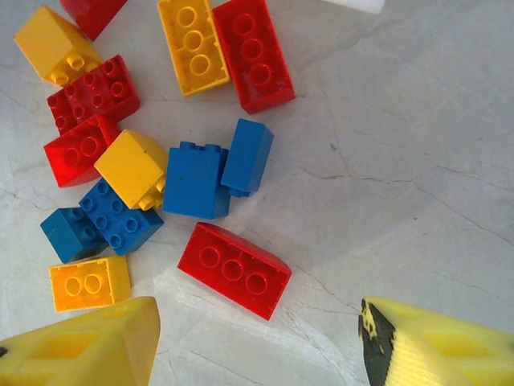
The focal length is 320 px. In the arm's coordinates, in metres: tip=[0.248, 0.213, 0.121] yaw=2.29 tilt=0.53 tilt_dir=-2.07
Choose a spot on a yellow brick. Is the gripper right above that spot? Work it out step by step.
Yellow brick: pixel (131, 165)
Where the gripper would land: (292, 256)
Error right in the image ≈ -0.093 m
Error up in the image ≈ 0.058 m
Image right, in the arm's axes = (cos(yaw), sin(yaw)) = (cos(2.29), sin(2.29)) = (-0.659, 0.752)
Image up, in the arm's axes = (-sin(yaw), cos(yaw)) = (-0.752, -0.659)
Move = error right × image right + error up × image up = -0.093 × (-0.659, 0.752) + 0.058 × (-0.752, -0.659) = (0.018, -0.108) m
Goal = tip + move = (0.248, 0.213) + (0.018, -0.108) = (0.266, 0.105) m
Length of the move = √(0.018² + (-0.108)²) = 0.109 m
Lined up (within 0.02 m)? 0.109 ≥ 0.02, so no
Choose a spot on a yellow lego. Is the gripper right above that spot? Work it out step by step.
Yellow lego: pixel (58, 50)
Where the gripper would land: (292, 256)
Error right in the image ≈ -0.145 m
Error up in the image ≈ 0.135 m
Image right, in the arm's axes = (cos(yaw), sin(yaw)) = (cos(2.29), sin(2.29)) = (-0.659, 0.752)
Image up, in the arm's axes = (-sin(yaw), cos(yaw)) = (-0.752, -0.659)
Move = error right × image right + error up × image up = -0.145 × (-0.659, 0.752) + 0.135 × (-0.752, -0.659) = (-0.006, -0.198) m
Goal = tip + move = (0.248, 0.213) + (-0.006, -0.198) = (0.242, 0.015) m
Length of the move = √((-0.006)² + (-0.198)²) = 0.198 m
Lined up (within 0.02 m)? 0.198 ≥ 0.02, so no
